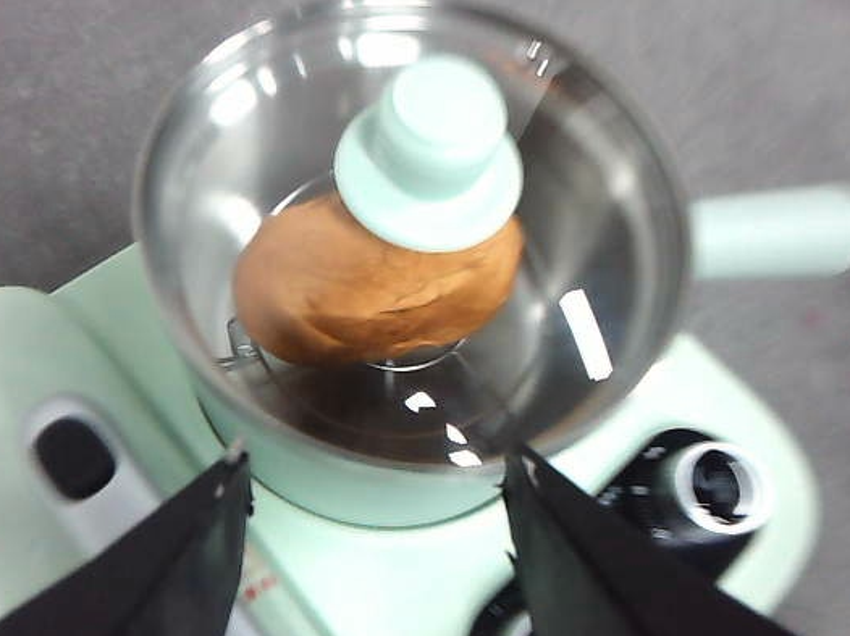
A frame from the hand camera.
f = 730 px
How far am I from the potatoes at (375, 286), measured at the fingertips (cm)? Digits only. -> 7.8
